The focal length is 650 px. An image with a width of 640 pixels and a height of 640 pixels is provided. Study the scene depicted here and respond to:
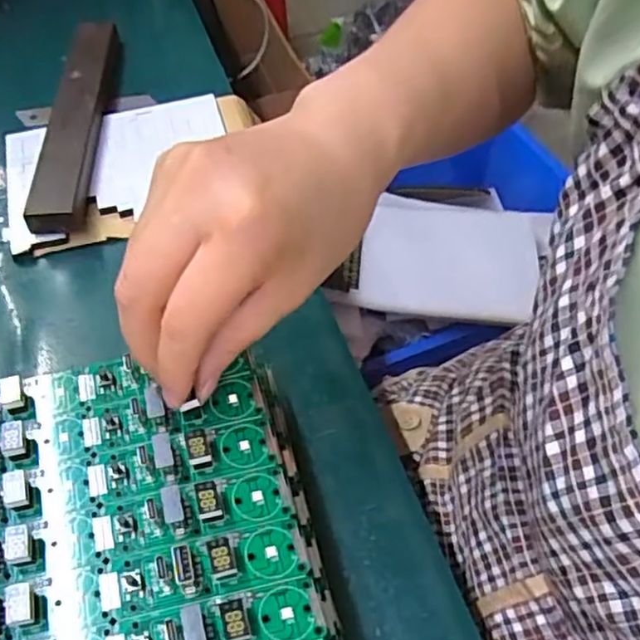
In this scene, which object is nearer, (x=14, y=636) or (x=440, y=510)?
(x=14, y=636)

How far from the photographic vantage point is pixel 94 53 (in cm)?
46.6

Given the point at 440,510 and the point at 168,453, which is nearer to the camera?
the point at 168,453

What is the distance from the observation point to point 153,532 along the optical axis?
22.2 centimetres

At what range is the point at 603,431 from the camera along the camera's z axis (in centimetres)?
20.6

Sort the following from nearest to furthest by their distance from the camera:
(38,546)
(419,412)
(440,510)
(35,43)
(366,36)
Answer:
(38,546) < (440,510) < (419,412) < (35,43) < (366,36)

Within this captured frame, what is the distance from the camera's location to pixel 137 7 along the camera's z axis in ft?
1.873

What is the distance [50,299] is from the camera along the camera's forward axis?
35.6cm

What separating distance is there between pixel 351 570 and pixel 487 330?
2.344 feet

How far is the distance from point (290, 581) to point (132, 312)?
0.107 m

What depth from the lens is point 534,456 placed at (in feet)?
0.795

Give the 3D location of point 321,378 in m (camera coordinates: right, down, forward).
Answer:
(0.000, 0.030, 0.331)

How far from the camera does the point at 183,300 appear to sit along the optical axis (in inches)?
8.26

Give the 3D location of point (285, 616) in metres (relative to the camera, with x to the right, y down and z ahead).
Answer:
(-0.011, 0.099, 0.206)

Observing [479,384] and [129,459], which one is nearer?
[129,459]

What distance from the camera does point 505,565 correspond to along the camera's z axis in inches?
12.58

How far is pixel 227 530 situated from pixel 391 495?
0.314 ft

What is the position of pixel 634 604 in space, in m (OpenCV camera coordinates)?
(0.099, 0.091, 0.210)

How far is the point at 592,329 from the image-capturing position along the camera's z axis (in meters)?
0.216

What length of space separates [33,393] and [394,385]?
31.5cm

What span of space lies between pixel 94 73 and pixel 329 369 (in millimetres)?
275

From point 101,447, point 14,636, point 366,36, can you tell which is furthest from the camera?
point 366,36

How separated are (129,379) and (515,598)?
21.0cm
